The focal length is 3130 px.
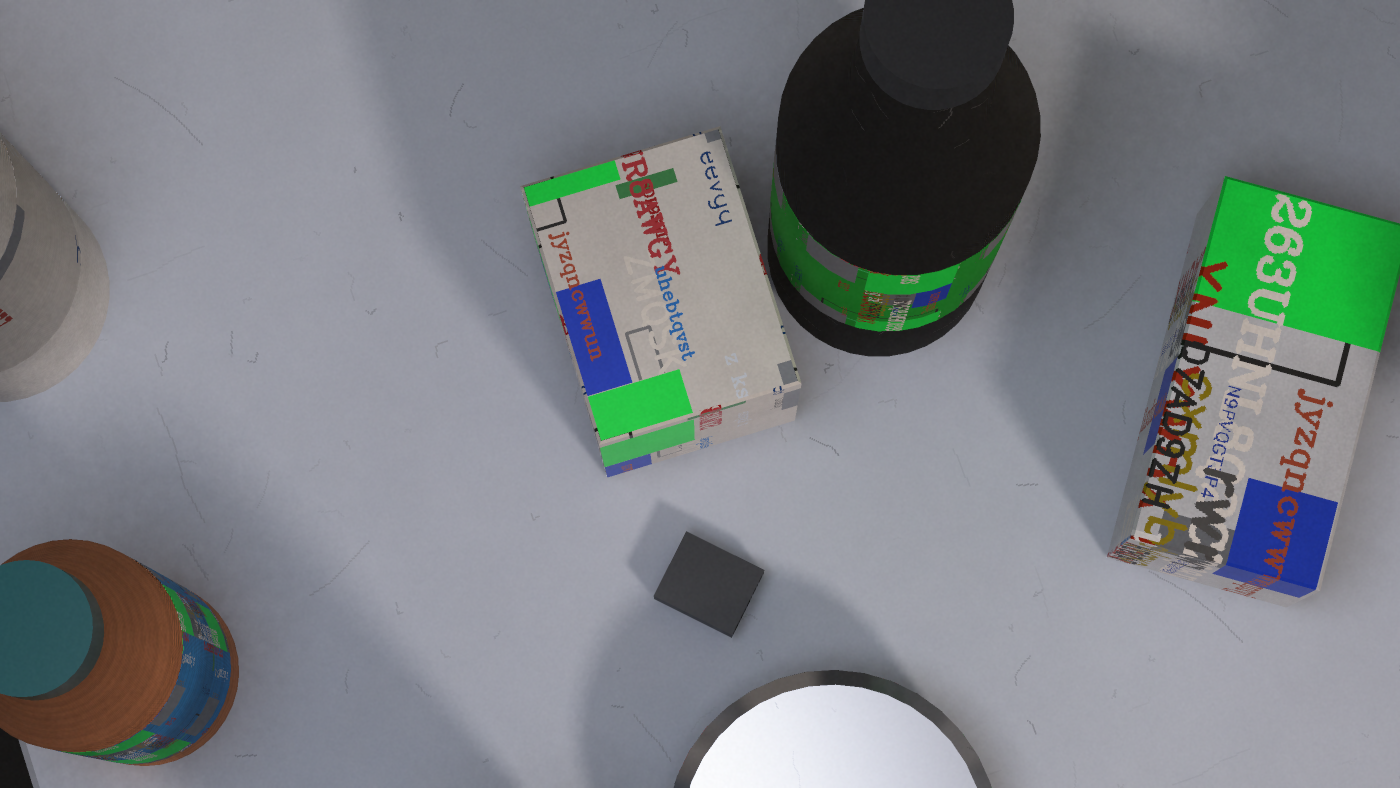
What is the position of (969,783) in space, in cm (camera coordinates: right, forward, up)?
(6.8, 79.2, -9.9)

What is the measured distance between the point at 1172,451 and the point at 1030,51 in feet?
0.428

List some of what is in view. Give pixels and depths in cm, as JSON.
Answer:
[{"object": "bottle", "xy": [109, 656], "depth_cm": 70.4}]

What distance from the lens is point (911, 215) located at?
693 mm

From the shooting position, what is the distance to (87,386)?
0.844m

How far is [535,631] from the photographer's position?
0.834 m

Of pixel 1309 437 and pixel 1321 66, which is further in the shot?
pixel 1321 66

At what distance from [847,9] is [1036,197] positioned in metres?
0.073

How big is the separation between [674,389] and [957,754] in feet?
0.388

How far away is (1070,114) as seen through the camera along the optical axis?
85.5 centimetres

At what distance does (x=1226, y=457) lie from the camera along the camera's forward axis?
2.595 feet

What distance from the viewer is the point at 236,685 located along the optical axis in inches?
32.65

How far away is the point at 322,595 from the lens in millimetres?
835

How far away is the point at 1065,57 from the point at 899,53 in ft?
0.808

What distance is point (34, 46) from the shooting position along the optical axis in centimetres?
85.9

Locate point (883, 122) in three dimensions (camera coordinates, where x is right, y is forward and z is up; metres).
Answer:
(0.039, 0.657, 0.057)

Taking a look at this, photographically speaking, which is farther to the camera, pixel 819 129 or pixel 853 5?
pixel 853 5

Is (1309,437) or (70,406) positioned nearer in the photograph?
(1309,437)
